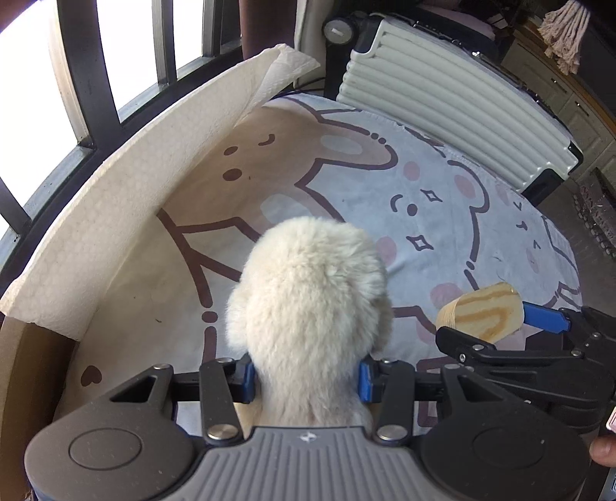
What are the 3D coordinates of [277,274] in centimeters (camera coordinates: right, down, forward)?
(-1.3, -0.3, 12.1)

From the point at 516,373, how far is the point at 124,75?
20.31 inches

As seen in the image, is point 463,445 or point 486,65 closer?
point 463,445

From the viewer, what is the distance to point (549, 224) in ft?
1.46

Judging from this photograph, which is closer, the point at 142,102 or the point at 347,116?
the point at 142,102

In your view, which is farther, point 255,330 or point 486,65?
point 486,65

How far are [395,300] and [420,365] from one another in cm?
7.4

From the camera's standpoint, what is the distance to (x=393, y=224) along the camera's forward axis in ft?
1.14

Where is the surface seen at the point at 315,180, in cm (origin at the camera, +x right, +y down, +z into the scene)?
(1.0, -13.1, 35.7)

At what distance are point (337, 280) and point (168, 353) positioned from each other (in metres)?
0.20

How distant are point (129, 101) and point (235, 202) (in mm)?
249

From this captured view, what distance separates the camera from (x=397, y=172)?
15.55 inches

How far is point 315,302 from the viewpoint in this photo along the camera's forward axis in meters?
0.12

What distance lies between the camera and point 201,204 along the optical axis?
12.58 inches

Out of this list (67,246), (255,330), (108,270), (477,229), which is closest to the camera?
(255,330)

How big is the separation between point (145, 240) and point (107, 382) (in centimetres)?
16.2

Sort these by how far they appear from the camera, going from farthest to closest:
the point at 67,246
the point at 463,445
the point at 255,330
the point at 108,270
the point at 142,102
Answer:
the point at 142,102 → the point at 108,270 → the point at 67,246 → the point at 255,330 → the point at 463,445

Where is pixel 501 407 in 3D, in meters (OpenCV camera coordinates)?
(0.054, 0.035, 0.062)

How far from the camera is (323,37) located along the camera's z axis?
0.36m

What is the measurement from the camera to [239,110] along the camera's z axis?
0.993 feet

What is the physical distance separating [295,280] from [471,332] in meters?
0.14

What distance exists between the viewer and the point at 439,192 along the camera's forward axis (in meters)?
0.40

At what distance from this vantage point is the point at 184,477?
0.04 m
